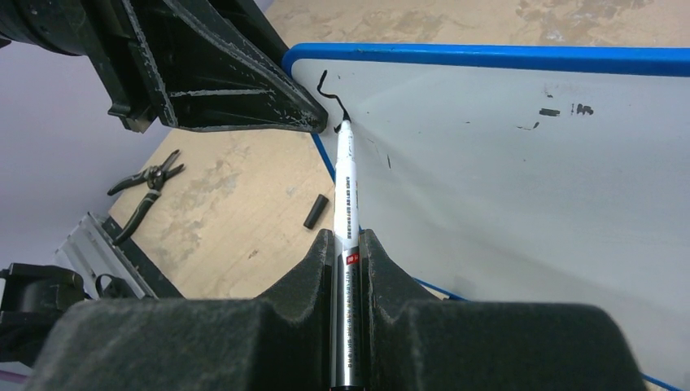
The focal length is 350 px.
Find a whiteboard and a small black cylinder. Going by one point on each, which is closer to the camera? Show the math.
Whiteboard: pixel (523, 148), depth ≈ 14.0 cm
Small black cylinder: pixel (322, 201), depth ≈ 40.1 cm
Comparison: 14.0 < 40.1
Closer to the camera: whiteboard
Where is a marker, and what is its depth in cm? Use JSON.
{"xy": [346, 283], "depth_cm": 10.7}
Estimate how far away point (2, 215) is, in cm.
53.4
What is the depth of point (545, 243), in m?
0.18
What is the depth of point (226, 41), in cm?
15.9
